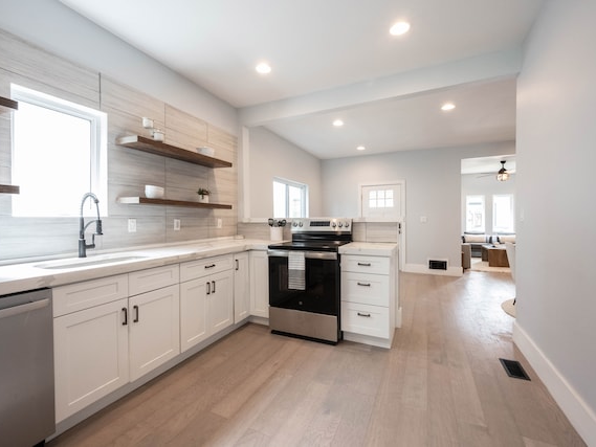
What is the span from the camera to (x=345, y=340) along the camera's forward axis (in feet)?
8.50

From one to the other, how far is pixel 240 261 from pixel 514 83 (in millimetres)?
3550

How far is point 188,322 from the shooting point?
7.07 ft

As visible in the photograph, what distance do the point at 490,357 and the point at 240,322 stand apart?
7.53 ft

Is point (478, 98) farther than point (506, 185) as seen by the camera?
No

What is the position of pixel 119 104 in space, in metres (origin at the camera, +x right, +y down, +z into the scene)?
(-1.45, -0.98, 2.22)

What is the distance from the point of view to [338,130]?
4683 mm

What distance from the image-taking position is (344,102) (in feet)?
10.1

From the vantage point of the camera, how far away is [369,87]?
9.70 feet

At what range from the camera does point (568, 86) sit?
1617 millimetres

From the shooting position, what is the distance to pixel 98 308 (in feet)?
5.02

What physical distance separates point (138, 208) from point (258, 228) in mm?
1493

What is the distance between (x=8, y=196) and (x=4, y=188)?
28cm

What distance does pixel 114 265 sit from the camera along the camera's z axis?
1.60 metres

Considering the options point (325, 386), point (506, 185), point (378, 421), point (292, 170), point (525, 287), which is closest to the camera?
point (378, 421)

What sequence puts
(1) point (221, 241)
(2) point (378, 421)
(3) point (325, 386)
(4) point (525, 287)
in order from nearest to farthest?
(2) point (378, 421) < (3) point (325, 386) < (4) point (525, 287) < (1) point (221, 241)

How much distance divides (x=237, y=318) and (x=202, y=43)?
254cm

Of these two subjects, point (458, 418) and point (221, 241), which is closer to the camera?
point (458, 418)

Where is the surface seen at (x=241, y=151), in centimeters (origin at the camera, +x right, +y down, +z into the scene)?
(-76, -97, 365)

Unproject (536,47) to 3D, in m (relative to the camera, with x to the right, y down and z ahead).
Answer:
(1.81, -1.34, 2.08)

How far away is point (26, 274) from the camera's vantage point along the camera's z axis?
4.29 feet

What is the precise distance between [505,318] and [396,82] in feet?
9.54

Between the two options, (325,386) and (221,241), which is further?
(221,241)
